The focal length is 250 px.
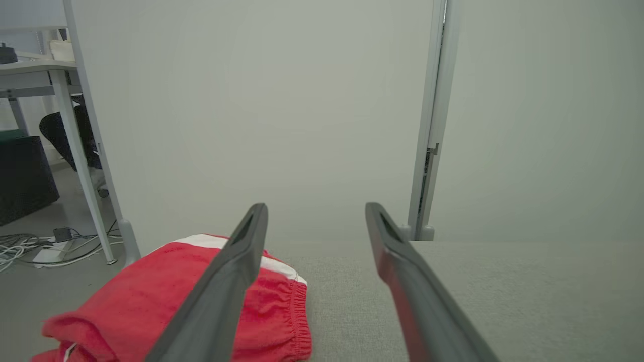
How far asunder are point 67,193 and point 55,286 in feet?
4.09

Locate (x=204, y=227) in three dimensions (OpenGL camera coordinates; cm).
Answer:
(-39.1, -11.4, -81.5)

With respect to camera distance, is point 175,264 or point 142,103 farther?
point 142,103

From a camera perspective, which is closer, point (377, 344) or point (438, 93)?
point (377, 344)

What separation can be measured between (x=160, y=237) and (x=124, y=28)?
62.7 cm

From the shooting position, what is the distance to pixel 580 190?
0.72 metres

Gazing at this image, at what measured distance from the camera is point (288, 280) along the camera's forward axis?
0.28 m

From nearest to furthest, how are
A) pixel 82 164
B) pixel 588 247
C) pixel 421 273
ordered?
pixel 421 273 < pixel 588 247 < pixel 82 164

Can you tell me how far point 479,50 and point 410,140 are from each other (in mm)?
280

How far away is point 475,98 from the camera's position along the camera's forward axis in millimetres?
653

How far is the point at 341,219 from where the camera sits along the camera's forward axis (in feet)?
2.58

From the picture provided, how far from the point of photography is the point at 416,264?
7.2 centimetres

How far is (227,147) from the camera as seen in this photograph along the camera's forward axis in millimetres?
725

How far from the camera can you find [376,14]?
1.976 ft

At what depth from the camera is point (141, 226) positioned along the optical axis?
0.82m

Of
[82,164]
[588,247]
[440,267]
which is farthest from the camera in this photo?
[82,164]

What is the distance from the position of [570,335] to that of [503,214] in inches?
23.35

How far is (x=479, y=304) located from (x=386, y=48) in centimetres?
61.0

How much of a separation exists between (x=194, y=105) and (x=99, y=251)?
3.154 ft

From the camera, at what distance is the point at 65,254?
107.8 centimetres

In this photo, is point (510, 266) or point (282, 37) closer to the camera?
point (510, 266)

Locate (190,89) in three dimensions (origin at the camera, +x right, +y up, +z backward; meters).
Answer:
(-0.364, 0.288, -0.673)

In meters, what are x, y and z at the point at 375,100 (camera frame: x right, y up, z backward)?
(0.145, 0.253, -0.670)
